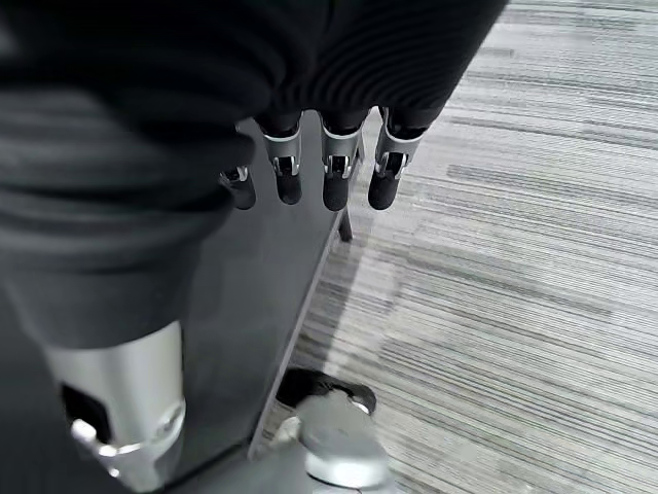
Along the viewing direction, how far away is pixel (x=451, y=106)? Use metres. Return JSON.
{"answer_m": 0.706}
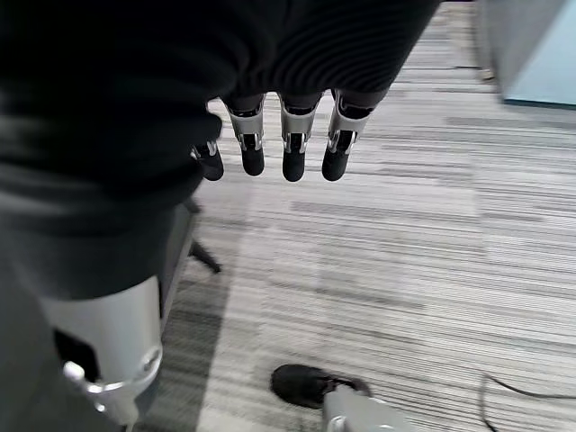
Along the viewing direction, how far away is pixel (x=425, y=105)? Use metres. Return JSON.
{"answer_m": 0.830}
